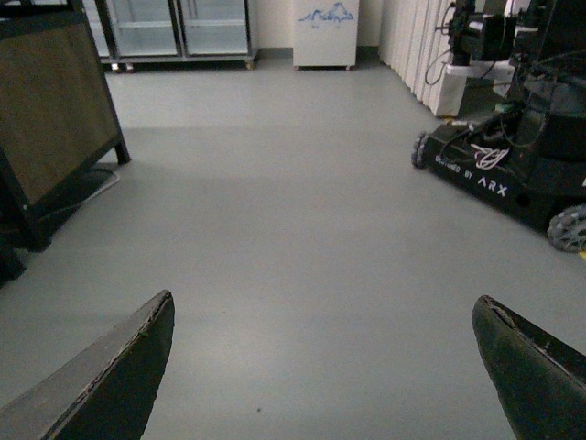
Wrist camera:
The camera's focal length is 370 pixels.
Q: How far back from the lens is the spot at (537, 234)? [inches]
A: 41.9 in
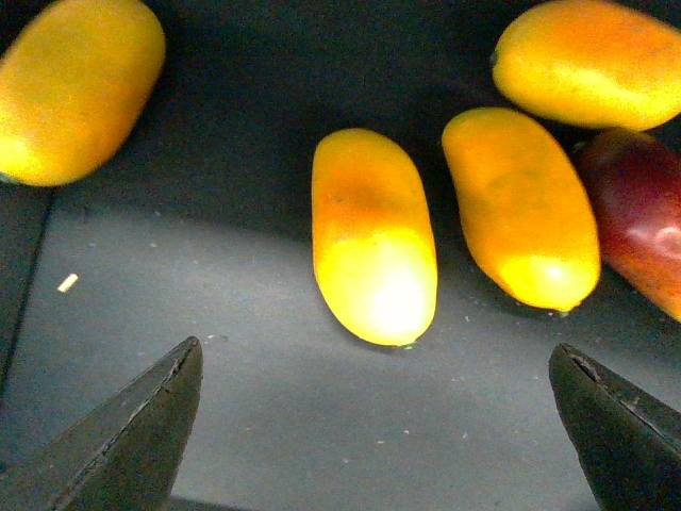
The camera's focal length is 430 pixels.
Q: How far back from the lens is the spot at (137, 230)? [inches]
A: 9.6 in
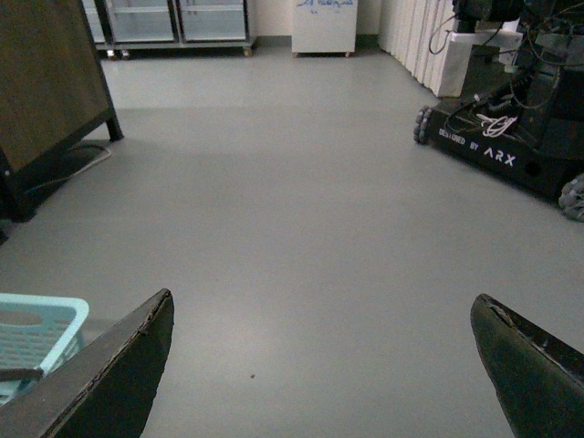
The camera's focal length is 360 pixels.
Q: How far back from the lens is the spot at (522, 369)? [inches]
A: 3.2 in
